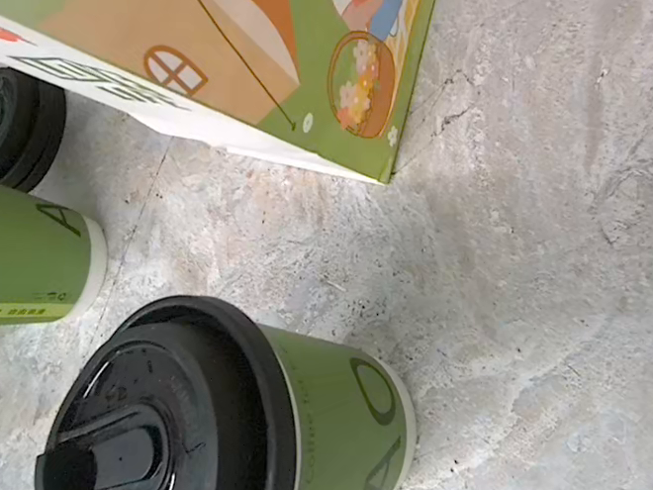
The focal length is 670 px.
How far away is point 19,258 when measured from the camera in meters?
0.371

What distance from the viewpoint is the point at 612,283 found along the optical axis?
246mm

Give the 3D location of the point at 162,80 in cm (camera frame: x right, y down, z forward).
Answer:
(-4.9, -4.8, 20.5)

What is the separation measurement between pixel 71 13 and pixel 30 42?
0.024 metres

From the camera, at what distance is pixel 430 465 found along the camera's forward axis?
0.280m

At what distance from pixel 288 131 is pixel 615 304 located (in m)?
0.136

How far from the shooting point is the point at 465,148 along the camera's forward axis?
28.9 centimetres

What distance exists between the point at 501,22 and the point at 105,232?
27.0cm

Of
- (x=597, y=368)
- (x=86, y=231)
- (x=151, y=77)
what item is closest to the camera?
(x=151, y=77)

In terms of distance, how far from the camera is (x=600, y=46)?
0.260 meters

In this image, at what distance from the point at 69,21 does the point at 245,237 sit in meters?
0.189

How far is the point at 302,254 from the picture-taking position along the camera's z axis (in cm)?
33.4

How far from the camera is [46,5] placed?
0.172 meters

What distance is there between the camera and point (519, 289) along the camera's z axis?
10.51 inches

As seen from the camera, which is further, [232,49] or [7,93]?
[7,93]

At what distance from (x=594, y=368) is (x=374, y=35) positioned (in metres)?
0.152

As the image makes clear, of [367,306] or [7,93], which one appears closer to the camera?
[367,306]

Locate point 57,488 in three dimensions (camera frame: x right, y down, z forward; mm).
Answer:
(-79, 67, 213)

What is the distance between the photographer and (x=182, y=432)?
0.194 meters

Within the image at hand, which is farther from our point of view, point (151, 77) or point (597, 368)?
point (597, 368)

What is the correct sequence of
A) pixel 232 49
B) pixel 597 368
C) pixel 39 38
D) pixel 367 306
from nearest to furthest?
pixel 39 38 < pixel 232 49 < pixel 597 368 < pixel 367 306

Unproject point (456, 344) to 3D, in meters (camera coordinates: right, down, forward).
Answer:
(0.056, 0.038, 0.280)

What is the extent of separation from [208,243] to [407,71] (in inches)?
5.66
